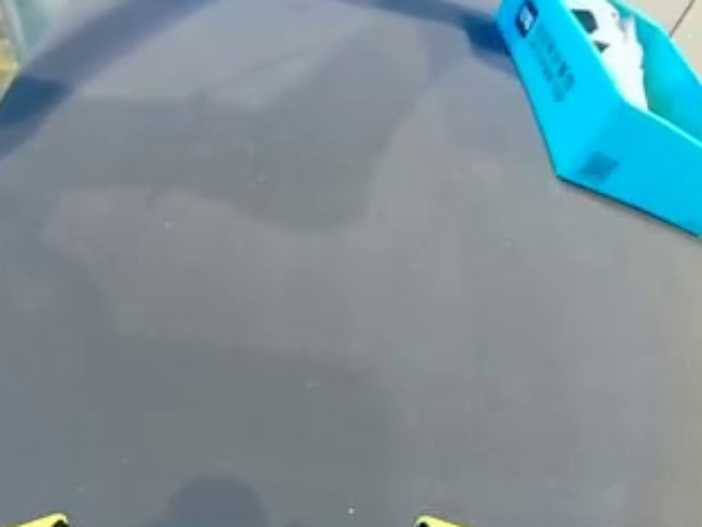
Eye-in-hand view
Tell me how much more distant the surface at column 226, row 35 is than the surface at column 141, row 360.
About 21.4 centimeters.

Quick check: how far is the surface at column 382, row 310 from the surface at column 141, row 360?
About 19.2 centimeters.

Now determine: the surface at column 294, row 128 or the surface at column 444, row 419, which is farther from the camera?
The surface at column 294, row 128.

closer one? the surface at column 205, row 407 / the surface at column 382, row 310
The surface at column 205, row 407.

is the surface at column 151, row 287 further away than 20 centimeters from cam
Yes.

I'd like to know the distance between the surface at column 294, row 128 and the surface at column 226, row 35.
About 18.5 centimeters.

The surface at column 205, row 407 from the surface at column 444, row 419, distance?
About 18.1 centimeters.

